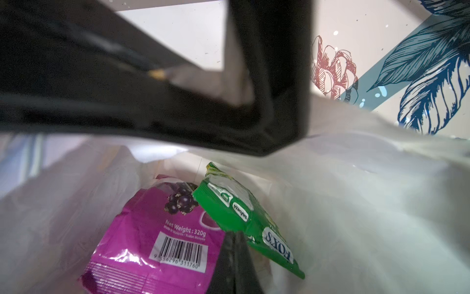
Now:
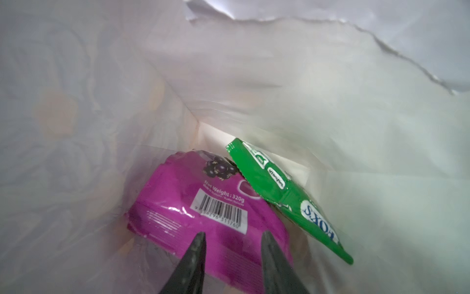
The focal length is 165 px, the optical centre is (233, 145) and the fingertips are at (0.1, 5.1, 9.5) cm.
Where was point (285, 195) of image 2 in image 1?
[249, 227]
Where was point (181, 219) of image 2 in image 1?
[140, 270]
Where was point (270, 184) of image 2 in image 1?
[235, 219]
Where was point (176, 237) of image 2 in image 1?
[135, 289]
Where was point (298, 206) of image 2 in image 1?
[260, 235]
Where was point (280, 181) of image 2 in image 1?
[244, 214]
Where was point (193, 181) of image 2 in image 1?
[153, 226]
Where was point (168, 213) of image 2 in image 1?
[125, 266]
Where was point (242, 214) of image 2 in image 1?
[203, 250]
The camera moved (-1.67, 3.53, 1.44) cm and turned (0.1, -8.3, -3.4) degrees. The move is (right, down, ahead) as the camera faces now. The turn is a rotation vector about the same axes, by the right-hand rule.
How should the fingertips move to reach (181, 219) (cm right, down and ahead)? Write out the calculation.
Match in image 1: (140, 270)
Lens distortion: small, but non-square pixels can throw off triangulation
Depth: about 12.2 cm
Right of the camera: about -3.9 cm
Down from the camera: about 5.1 cm
From the fingertips = (right, down, depth) - fingertips = (-3.9, 5.1, 12.2) - (0.1, 5.1, 9.5) = (-4.0, 0.0, 2.7) cm
If I closed now, would that point be between the fingertips? no
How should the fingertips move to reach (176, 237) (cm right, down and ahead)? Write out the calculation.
Match in image 1: (135, 289)
Lens distortion: small, but non-square pixels can throw off triangulation
Depth: about 12.2 cm
Right of the camera: about -4.2 cm
Down from the camera: about 6.3 cm
From the fingertips = (right, down, depth) - fingertips = (-4.2, 6.3, 12.2) - (0.1, 5.1, 9.5) = (-4.3, 1.2, 2.7) cm
If I closed now, would that point be between the fingertips? no
